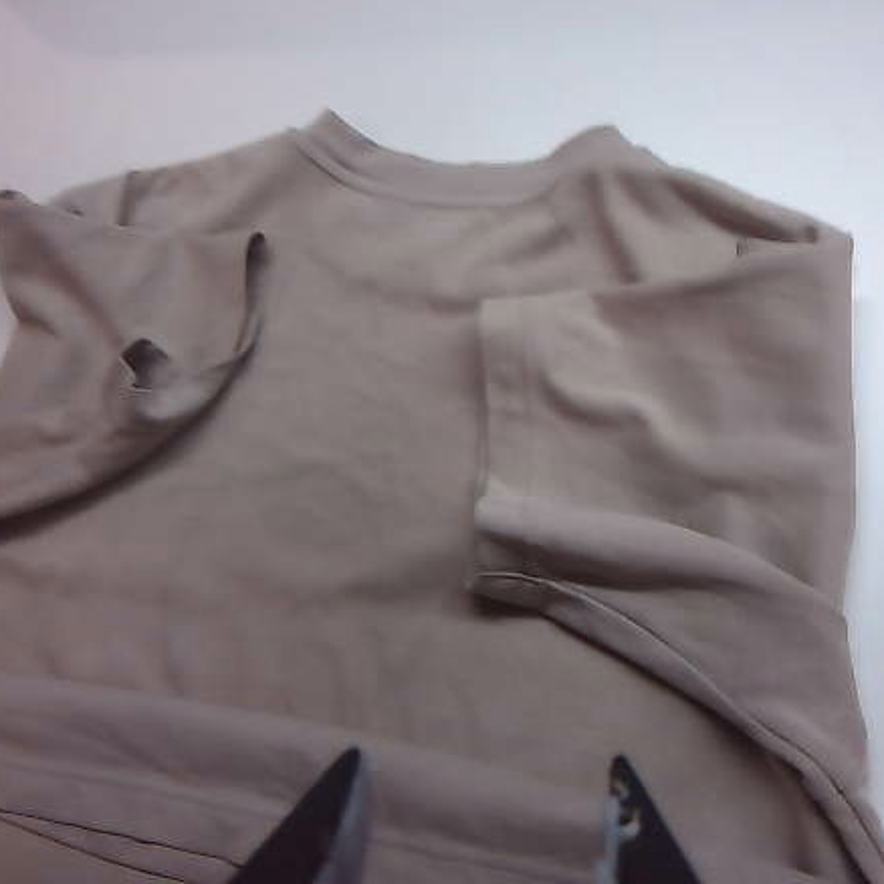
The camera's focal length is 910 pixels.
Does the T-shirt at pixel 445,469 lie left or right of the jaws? Left
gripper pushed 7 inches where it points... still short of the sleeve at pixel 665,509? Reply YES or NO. YES
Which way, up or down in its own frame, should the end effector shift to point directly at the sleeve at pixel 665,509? Down
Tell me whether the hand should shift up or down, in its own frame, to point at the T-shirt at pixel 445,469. Down
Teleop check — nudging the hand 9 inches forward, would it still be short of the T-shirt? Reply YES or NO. YES
